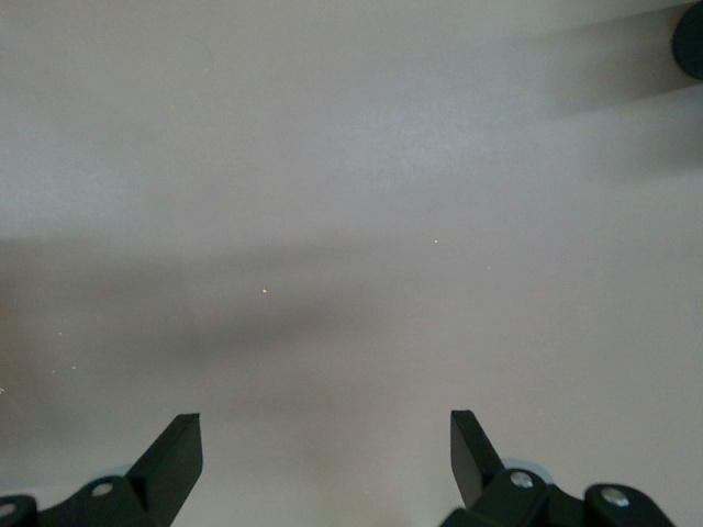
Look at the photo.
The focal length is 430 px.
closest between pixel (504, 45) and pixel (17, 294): pixel (504, 45)
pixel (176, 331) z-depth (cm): 61.3
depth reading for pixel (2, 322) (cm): 62.0
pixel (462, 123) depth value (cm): 54.7
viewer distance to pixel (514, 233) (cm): 57.0
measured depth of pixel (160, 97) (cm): 55.5
